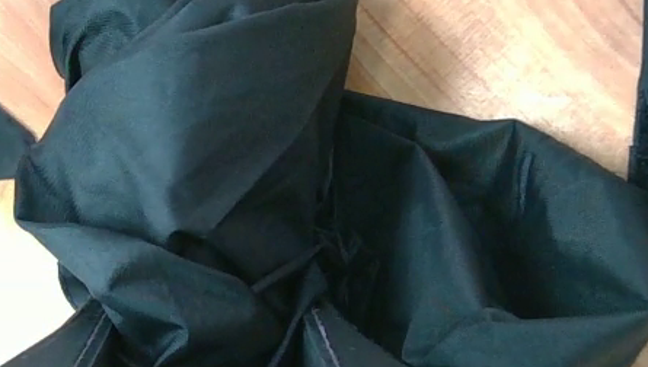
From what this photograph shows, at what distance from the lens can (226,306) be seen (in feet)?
0.325

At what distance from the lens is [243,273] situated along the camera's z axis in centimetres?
10.5

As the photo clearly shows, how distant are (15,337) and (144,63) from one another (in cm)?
14.9

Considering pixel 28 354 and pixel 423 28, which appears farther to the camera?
pixel 423 28

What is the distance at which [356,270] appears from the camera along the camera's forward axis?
12.7 centimetres

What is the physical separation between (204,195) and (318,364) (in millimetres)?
31

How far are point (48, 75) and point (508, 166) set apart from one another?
14.1 centimetres

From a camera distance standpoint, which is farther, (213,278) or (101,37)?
(101,37)

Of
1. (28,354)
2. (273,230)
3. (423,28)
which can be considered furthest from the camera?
(423,28)

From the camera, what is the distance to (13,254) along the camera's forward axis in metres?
0.200

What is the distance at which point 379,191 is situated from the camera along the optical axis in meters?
0.129

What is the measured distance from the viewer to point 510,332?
0.340 ft

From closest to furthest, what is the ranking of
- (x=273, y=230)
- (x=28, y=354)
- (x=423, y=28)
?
(x=28, y=354) < (x=273, y=230) < (x=423, y=28)

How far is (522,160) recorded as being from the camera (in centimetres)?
11.9

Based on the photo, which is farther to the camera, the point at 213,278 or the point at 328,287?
the point at 328,287

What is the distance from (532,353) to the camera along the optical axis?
10.2 centimetres

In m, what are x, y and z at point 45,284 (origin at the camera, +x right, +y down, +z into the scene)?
(-0.091, 0.033, 0.192)

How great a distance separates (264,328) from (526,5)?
7.5cm

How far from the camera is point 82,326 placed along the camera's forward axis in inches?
4.00

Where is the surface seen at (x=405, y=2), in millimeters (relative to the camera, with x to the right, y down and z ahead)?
(16, -36, 133)

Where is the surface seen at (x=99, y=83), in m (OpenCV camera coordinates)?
(-0.038, -0.017, 0.102)

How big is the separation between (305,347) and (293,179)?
0.095 feet

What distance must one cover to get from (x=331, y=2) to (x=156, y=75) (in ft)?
0.120
